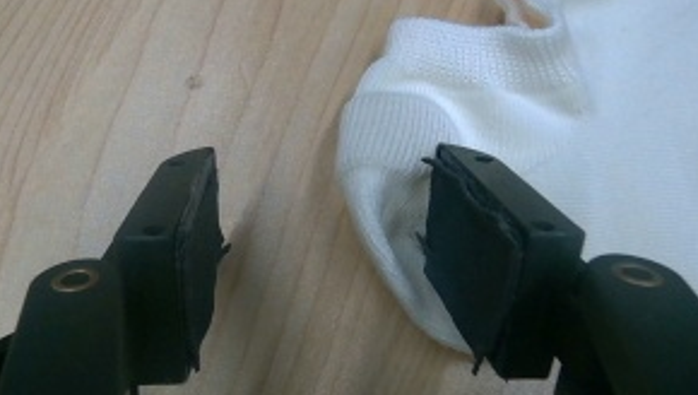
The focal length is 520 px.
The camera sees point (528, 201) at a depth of 3 in.
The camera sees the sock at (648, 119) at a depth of 4 in.
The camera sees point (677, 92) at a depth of 5 in.
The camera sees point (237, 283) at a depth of 4 in.
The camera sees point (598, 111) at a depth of 4 in.
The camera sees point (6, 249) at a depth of 4 in.
